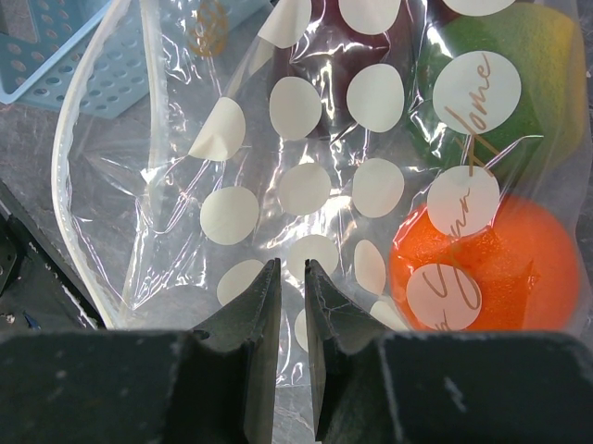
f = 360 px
how far away is point (423, 268) from the camera in this shot Answer: roughly 150 millimetres
farther from camera: point (320, 17) or point (561, 263)? Answer: point (320, 17)
Find out if point (501, 165) is farther than 70 millimetres from the camera
(yes/no) Answer: yes
Tell me the distance from the camera to point (1, 326). Answer: roughly 379 millimetres
Find the distance between point (432, 312) and the camera. Answer: roughly 152 millimetres
